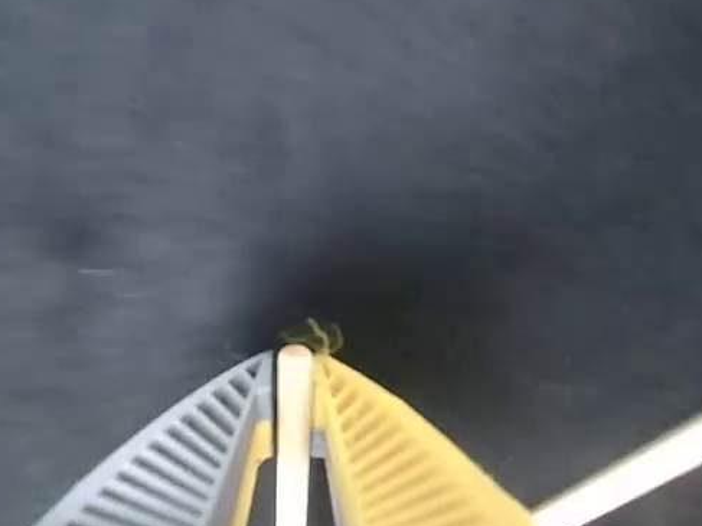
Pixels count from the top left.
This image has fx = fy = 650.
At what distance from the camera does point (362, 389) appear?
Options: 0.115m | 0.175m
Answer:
0.115m
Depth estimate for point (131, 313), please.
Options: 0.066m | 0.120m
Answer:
0.120m
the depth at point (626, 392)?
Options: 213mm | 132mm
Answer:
132mm
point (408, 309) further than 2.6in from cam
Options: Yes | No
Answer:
Yes
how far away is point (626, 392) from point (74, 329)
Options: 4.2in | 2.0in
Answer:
4.2in
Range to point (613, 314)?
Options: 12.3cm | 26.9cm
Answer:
12.3cm
